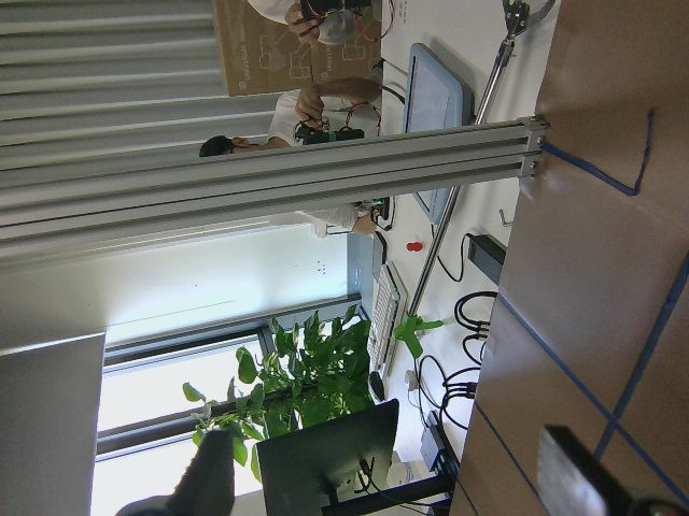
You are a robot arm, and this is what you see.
How much distance lies between the spot at pixel (503, 415) and the spot at pixel (550, 199), point to point? [mm]
Answer:
379 millimetres.
What's the spatial distance between the spot at pixel (323, 496) and the spot at pixel (634, 69)? [mm]
Answer:
1090 millimetres.
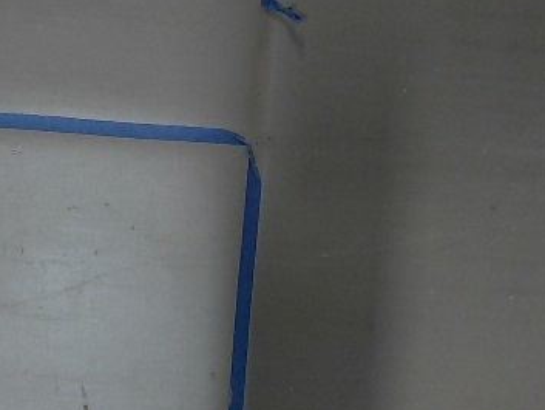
How much distance lies between the spot at pixel (28, 317) and the spot at pixel (184, 96), point to point? [mm]
Answer:
183 millimetres.
What's the spatial distance between the spot at pixel (494, 85) and the spot at pixel (334, 339)? [mm]
Answer:
197 millimetres.
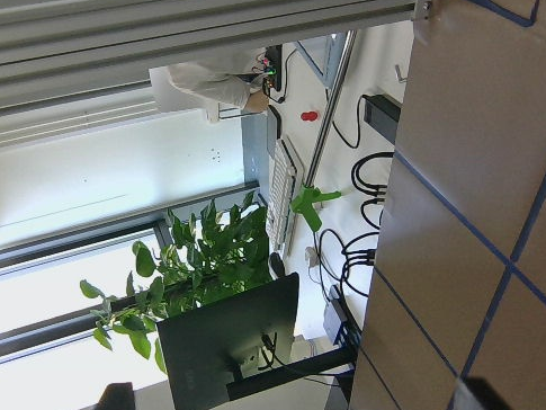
How much distance lies between the spot at pixel (465, 312) and the spot at pixel (386, 123), point to point? [mm]
Answer:
318 millimetres.
What's the spatial distance between the spot at pixel (526, 320) and the spot at pixel (310, 373)? [mm]
Answer:
728 millimetres.
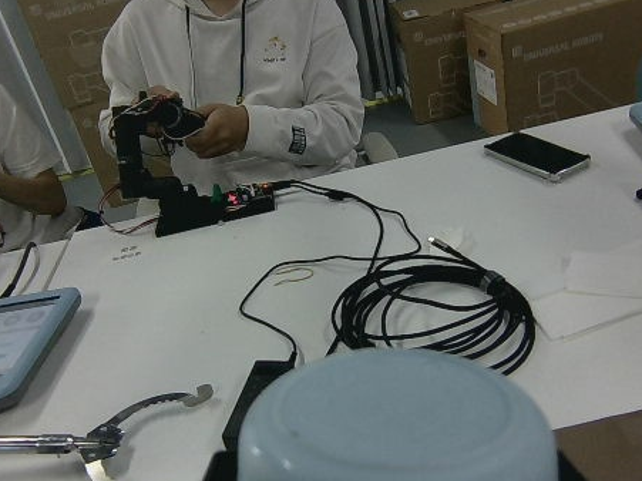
How much distance lies between the spot at pixel (204, 70) and the spot at pixel (187, 30), point to point? [mm]
Answer:
89 millimetres.
What's the spatial distance between the spot at pixel (328, 241) and the spot at pixel (511, 188)? [mm]
Answer:
284 millimetres.
